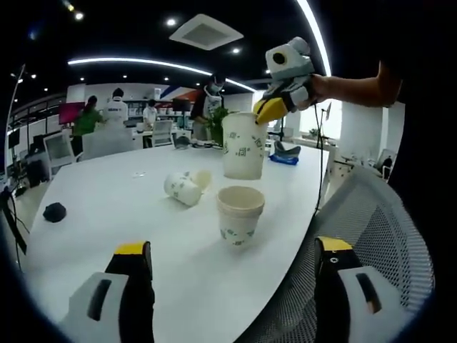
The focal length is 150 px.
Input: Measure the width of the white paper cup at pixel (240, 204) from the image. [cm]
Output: 5.7 centimetres
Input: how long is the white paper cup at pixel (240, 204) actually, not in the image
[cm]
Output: 9.8 centimetres
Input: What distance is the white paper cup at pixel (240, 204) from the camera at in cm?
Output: 24.4 centimetres
